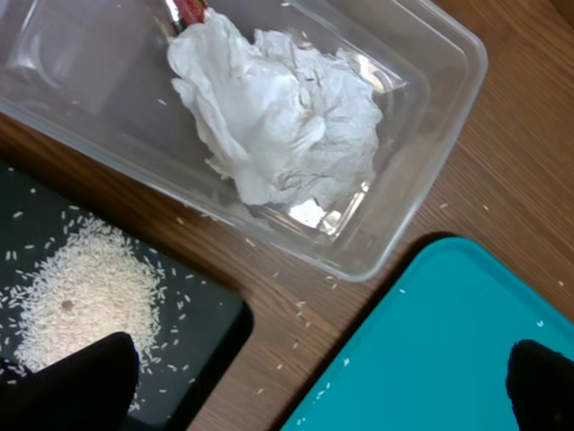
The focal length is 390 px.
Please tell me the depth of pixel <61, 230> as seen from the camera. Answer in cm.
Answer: 33.5
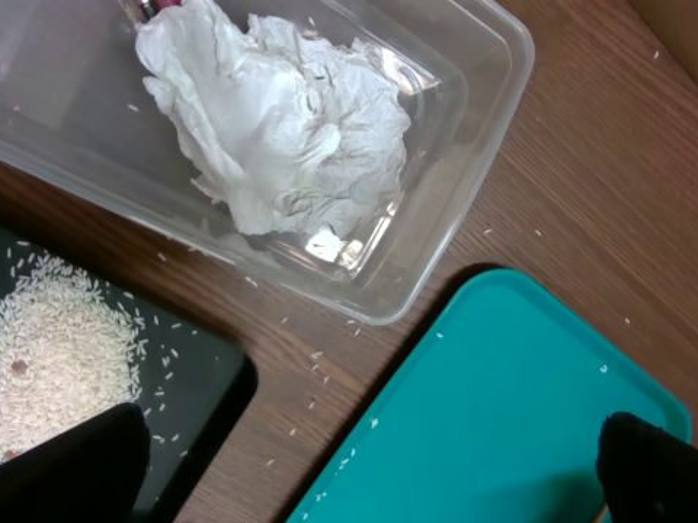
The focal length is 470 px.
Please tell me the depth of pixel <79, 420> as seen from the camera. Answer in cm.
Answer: 33.7
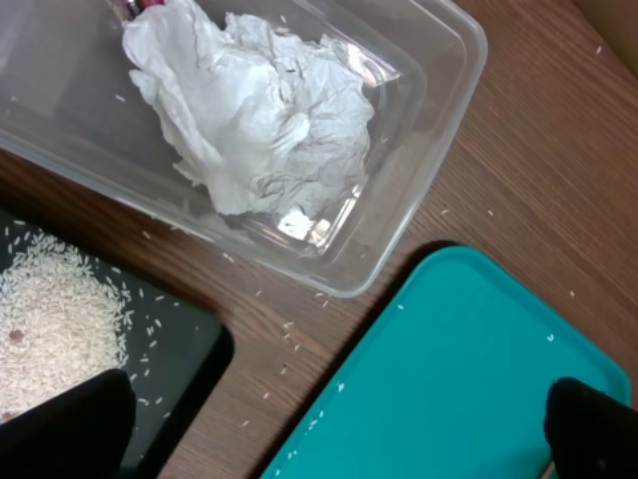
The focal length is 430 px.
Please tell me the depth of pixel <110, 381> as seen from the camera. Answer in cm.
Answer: 8.9
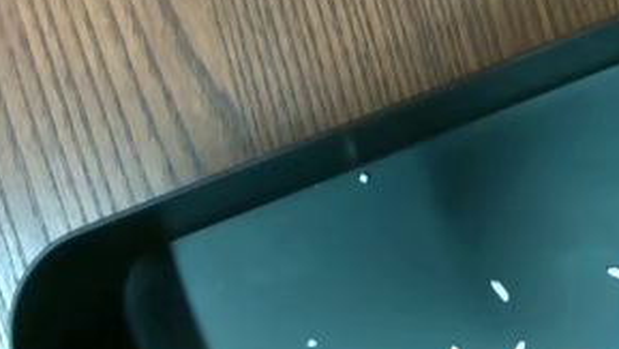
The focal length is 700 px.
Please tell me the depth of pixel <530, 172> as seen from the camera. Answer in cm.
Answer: 18.2
